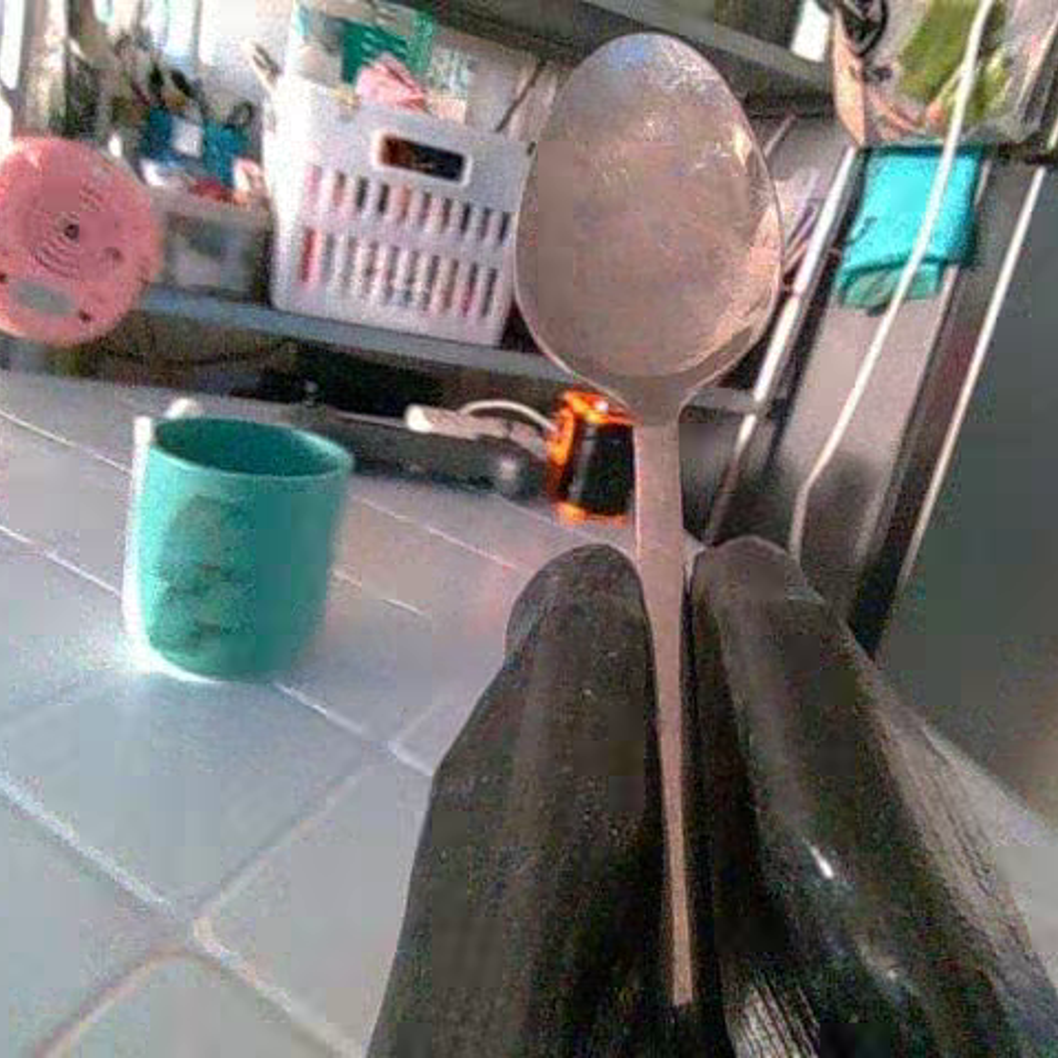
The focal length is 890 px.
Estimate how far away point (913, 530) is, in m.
0.862
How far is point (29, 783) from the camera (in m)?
0.284
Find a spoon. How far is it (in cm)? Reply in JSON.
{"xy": [649, 243], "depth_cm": 12.6}
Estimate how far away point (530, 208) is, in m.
0.128
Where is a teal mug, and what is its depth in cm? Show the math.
Position in the image: (236, 501)
Edge pixels: (130, 536), (331, 562)
Span in pixels = √((331 - 130)² + (562 - 536)²) = 203 px
Actual span ≈ 7.6 cm
Depth = focal length × actual span / span in pixels = 890 × 7.6 / 203 = 33.3 cm
